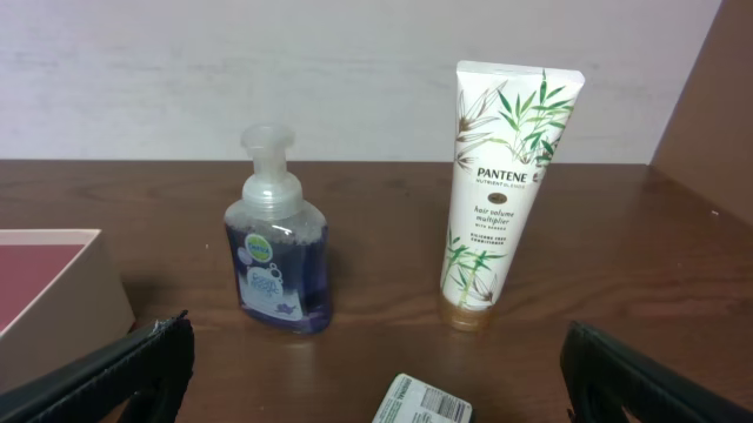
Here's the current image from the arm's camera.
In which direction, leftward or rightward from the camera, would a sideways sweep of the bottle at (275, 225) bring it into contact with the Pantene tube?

rightward

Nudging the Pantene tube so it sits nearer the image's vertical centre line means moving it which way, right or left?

left

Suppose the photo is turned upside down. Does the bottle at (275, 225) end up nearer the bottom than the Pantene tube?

no

